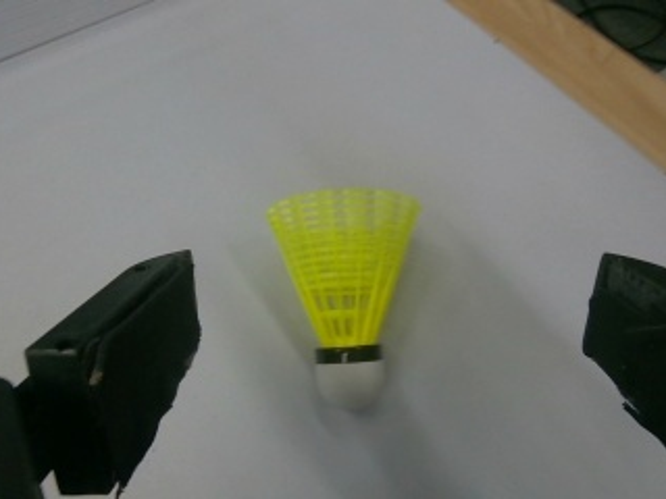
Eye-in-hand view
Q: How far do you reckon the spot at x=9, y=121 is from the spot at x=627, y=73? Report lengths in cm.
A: 39.0 cm
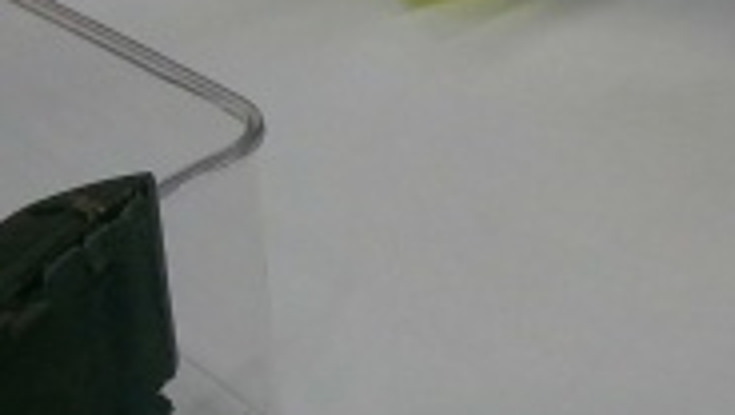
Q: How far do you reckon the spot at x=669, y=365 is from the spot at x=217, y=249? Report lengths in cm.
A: 11.9 cm
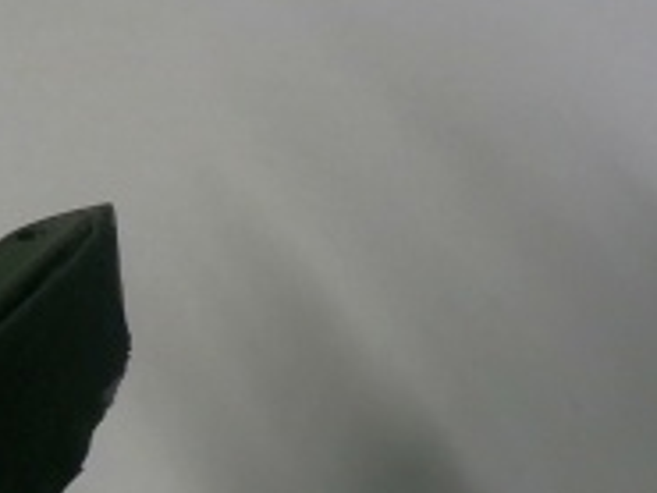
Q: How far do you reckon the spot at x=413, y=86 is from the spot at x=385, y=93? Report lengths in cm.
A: 0.7 cm
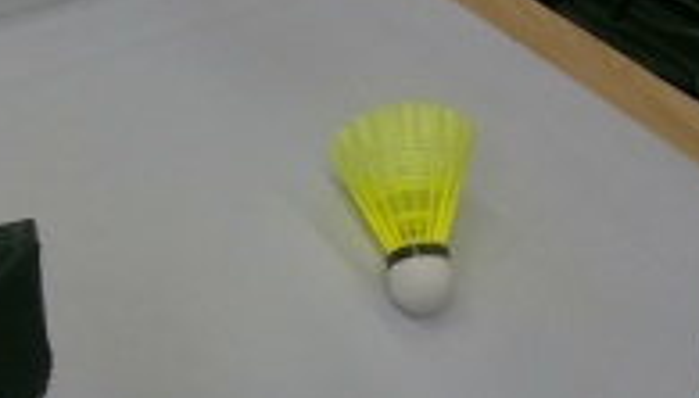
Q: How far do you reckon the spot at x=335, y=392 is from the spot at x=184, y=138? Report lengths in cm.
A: 15.0 cm
